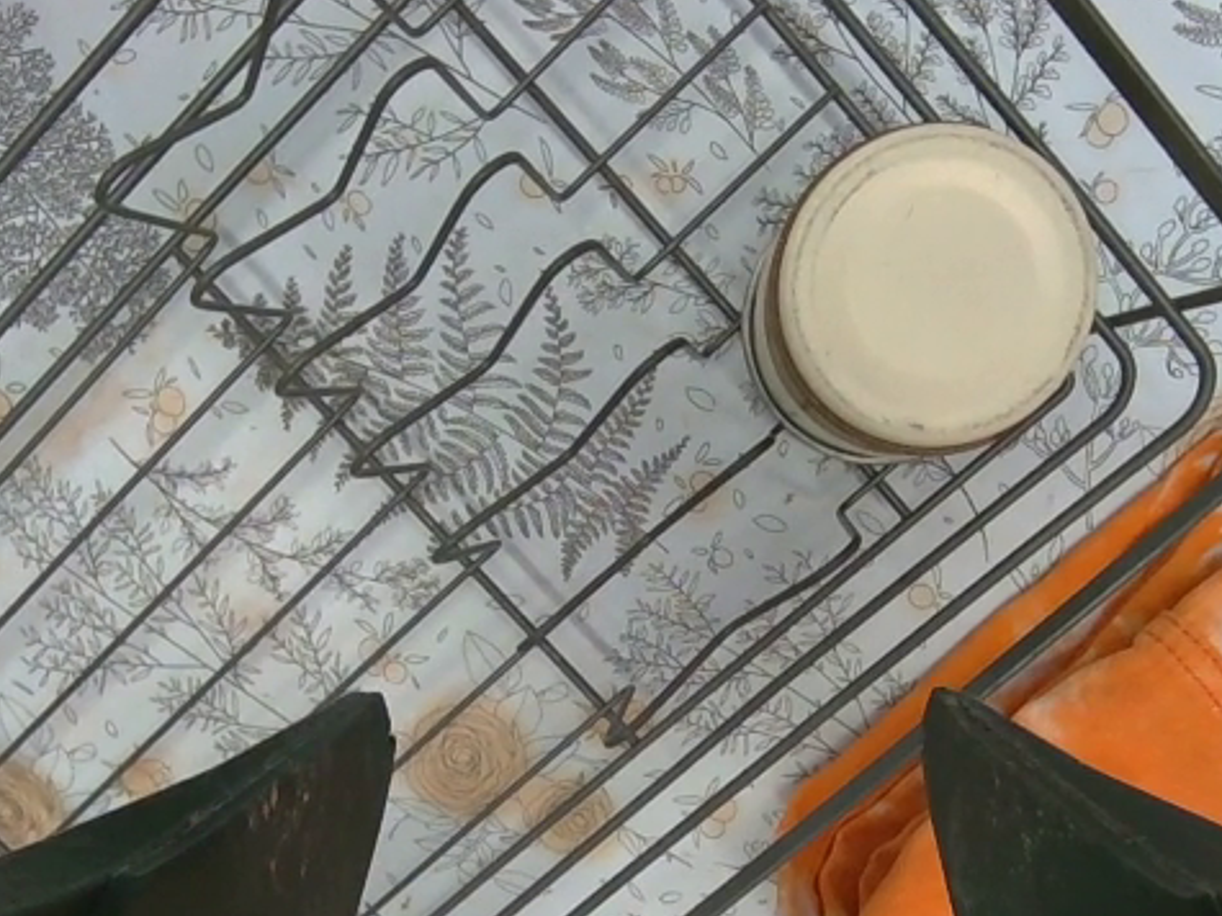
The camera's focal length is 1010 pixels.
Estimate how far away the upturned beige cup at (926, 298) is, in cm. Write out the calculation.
Real span ≈ 6.5 cm
Edges: (794, 210), (1059, 387)
Apparent span = √((1059 - 794)² + (387 - 210)²) = 319 px
Depth = focal length × real span / apparent span = 1010 × 6.5 / 319 = 20.6 cm
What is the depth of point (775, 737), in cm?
33.6
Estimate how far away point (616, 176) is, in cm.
30.5
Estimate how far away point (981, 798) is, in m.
0.122
